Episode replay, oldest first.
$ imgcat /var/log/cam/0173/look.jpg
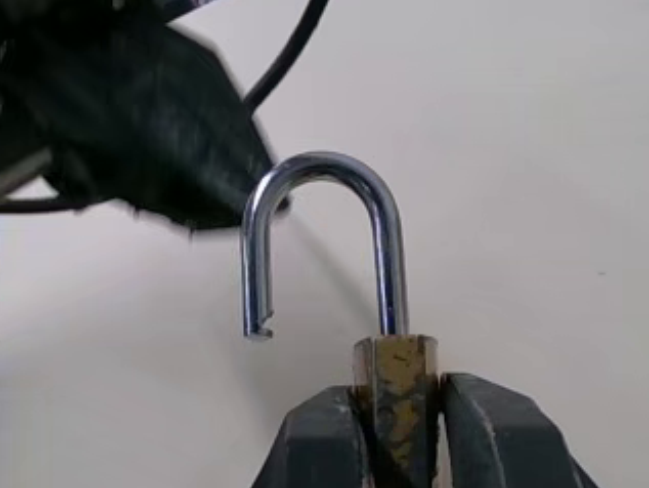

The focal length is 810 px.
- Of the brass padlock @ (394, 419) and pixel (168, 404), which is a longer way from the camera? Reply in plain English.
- Checking the brass padlock @ (394, 419) against pixel (168, 404), the farther from the camera turns out to be pixel (168, 404).
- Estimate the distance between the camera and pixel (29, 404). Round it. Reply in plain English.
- The depth at pixel (29, 404) is 13 in.
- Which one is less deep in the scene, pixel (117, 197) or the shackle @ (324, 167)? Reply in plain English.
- Between pixel (117, 197) and the shackle @ (324, 167), the one more in the foreground is the shackle @ (324, 167).
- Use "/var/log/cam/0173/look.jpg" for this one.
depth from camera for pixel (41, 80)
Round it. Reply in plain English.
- Measured from the camera, pixel (41, 80) is 6 in away.
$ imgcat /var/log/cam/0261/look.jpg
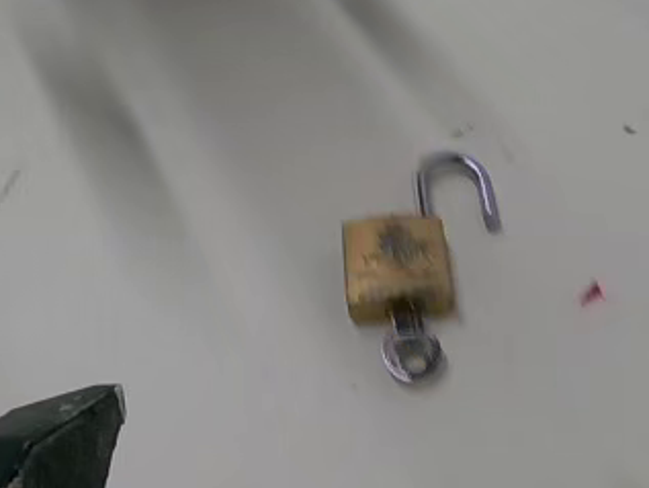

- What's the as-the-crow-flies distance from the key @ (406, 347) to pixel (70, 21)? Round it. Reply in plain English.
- The estimated distance from pixel (70, 21) to the key @ (406, 347) is 6 in.
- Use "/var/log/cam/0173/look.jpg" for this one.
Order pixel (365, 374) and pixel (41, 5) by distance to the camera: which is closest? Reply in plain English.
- Of the two, pixel (365, 374) and pixel (41, 5), the one nearest the camera is pixel (365, 374).
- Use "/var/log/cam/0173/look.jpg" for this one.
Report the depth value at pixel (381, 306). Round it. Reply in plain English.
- The distance between the lens and pixel (381, 306) is 4 in.
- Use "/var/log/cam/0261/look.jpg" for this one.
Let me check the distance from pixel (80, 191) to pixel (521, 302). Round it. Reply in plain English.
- The actual distance between pixel (80, 191) and pixel (521, 302) is close to 5 in.
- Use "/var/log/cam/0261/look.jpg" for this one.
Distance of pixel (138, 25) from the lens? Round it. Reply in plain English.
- The depth of pixel (138, 25) is 10 in.
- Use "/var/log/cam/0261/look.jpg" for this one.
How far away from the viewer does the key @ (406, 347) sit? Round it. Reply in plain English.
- The key @ (406, 347) has a depth from the camera of 7 in.
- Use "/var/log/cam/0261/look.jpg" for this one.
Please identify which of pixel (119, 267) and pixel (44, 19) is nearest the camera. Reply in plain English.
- Comparing how far pixel (119, 267) and pixel (44, 19) are from the camera, the nearer is pixel (119, 267).
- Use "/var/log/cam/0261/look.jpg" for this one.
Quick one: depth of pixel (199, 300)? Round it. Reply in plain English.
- By my estimate, pixel (199, 300) is 8 in from the camera.
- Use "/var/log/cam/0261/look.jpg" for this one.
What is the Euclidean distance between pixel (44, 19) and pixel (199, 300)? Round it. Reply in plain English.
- The actual distance between pixel (44, 19) and pixel (199, 300) is close to 5 in.
